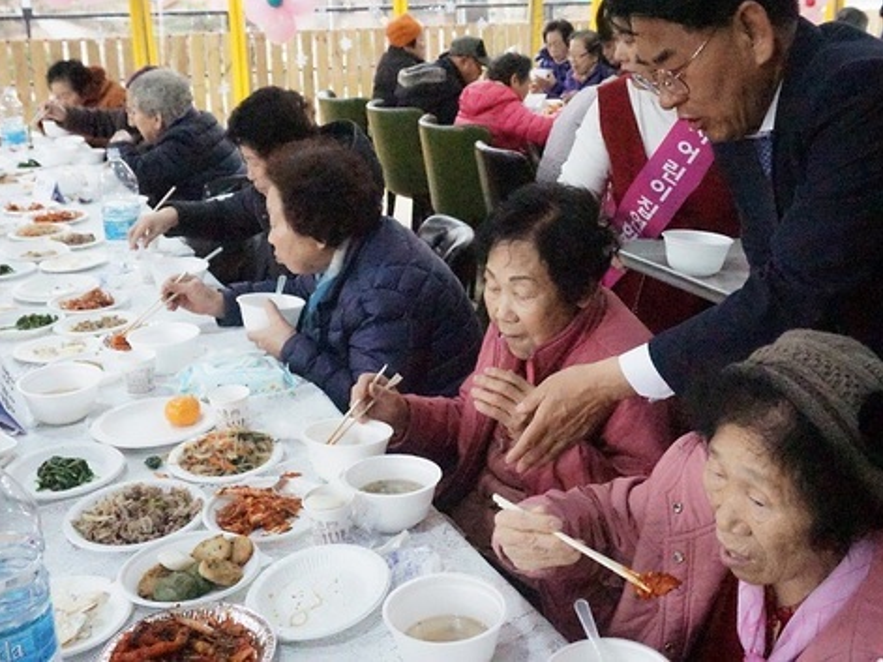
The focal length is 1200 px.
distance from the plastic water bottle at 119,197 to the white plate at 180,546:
216 cm.
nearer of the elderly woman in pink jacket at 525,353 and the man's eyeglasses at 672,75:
The man's eyeglasses.
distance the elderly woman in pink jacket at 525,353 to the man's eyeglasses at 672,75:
51 cm.
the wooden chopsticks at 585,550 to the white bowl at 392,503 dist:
26 cm.
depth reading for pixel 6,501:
141 cm.
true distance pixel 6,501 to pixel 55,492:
18 cm.
